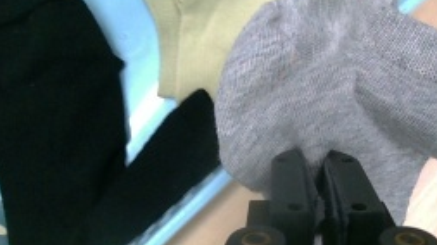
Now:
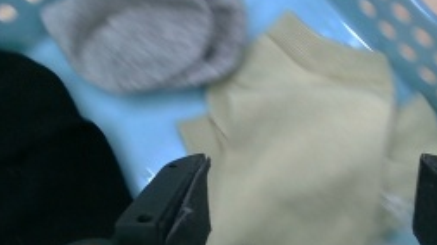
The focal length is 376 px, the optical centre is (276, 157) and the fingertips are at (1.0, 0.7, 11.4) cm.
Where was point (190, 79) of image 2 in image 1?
out of view
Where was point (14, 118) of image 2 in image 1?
out of view
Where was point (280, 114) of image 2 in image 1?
out of view
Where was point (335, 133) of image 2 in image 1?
out of view
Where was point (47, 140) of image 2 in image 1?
[40, 4]
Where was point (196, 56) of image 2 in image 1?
out of view
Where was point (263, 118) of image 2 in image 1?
out of view
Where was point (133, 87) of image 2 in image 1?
out of view
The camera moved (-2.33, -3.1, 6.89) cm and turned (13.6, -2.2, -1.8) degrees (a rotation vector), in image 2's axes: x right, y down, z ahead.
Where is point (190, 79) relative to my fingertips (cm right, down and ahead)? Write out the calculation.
In image 1: out of view, so can't triangulate
Estimated depth: about 17.6 cm
Right of the camera = (x - centre x) * depth / focal length = (190 - 276) * 17.6 / 376 = -4.0 cm
Down from the camera = (y - centre y) * depth / focal length = (79 - 157) * 17.6 / 376 = -3.7 cm
From the fingertips = (right, down, depth) - fingertips = (-4.0, -3.7, 17.6) - (1.0, 0.7, 11.4) = (-5.0, -4.4, 6.2) cm
Between the fingers? no
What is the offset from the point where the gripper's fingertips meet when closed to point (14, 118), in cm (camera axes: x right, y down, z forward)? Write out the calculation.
In image 1: out of view, so can't triangulate
Estimated depth: about 17.0 cm
Right of the camera: about -12.0 cm
Down from the camera: about -1.8 cm
From the fingertips = (right, down, depth) - fingertips = (-12.0, -1.8, 17.0) - (1.0, 0.7, 11.4) = (-13.0, -2.5, 5.6) cm
Between the fingers? no
